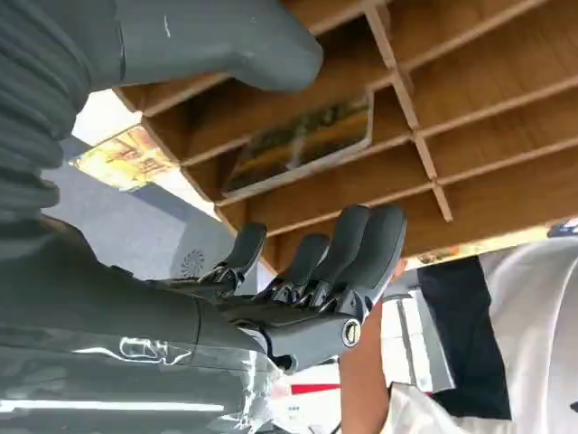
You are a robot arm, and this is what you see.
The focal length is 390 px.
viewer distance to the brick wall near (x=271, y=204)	no brick wall visible
box position in the image	(x=534, y=117)
point-to-point distance the spot at pixel (x=454, y=76)–the spot at pixel (x=572, y=304)	22.9 inches
camera-to-spot at pixel (x=545, y=410) distance	19.4 inches
